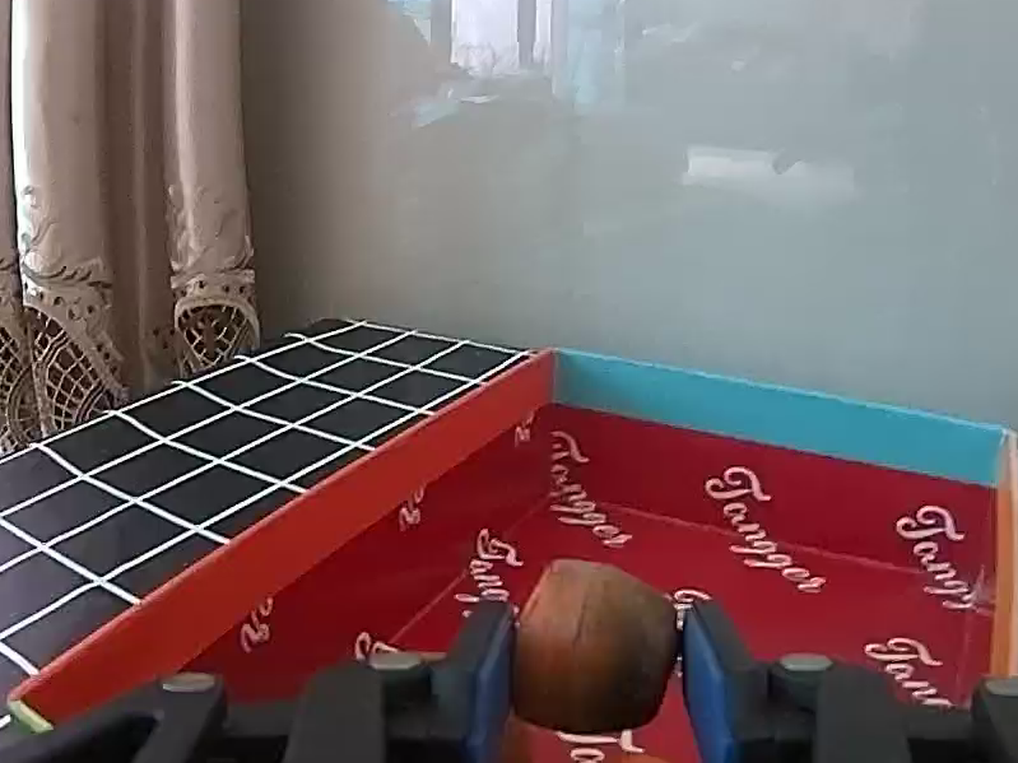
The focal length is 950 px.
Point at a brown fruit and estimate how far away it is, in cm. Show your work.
Position in the image: (596, 638)
Endpoints: (516, 639), (674, 659)
Size in the image = √((674 - 516)² + (659 - 639)²) = 159 px
True size ≈ 2.1 cm
Depth = focal length · true size / size in the image = 950 · 2.1 / 159 = 12.5 cm
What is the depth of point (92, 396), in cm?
57.0
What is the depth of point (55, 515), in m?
0.323
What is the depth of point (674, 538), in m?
0.329
